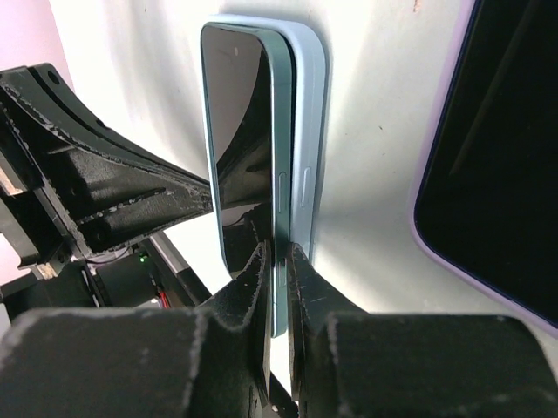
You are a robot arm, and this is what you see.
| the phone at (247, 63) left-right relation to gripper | left |
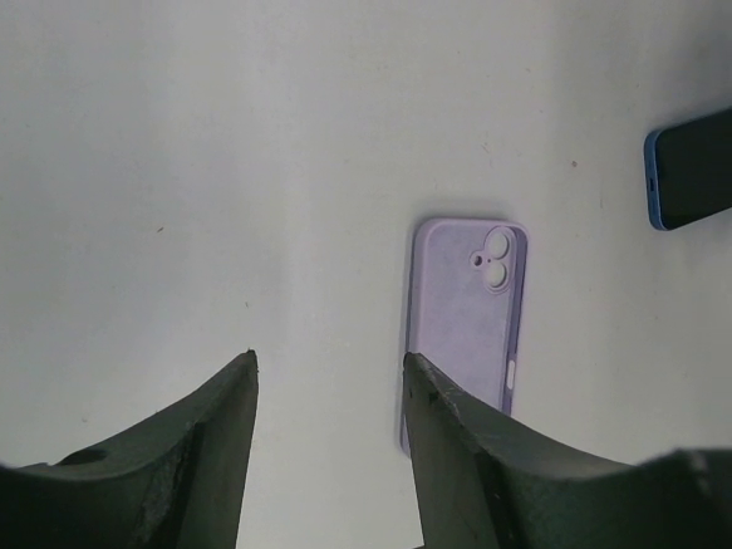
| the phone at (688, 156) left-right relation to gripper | right |
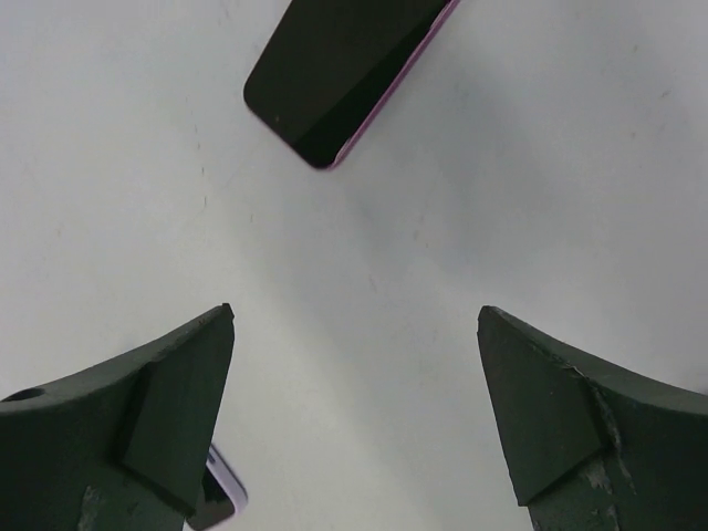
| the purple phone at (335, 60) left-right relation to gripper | left |
